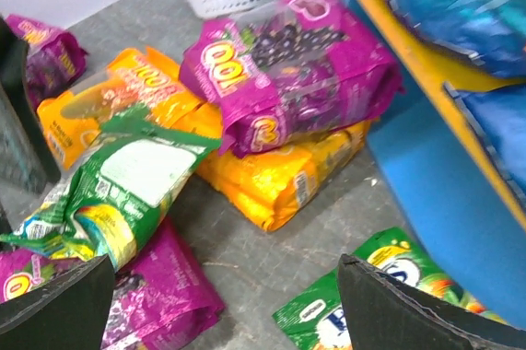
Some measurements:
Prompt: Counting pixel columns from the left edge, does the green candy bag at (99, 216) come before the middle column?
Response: Yes

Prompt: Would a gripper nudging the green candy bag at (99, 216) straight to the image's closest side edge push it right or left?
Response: Left

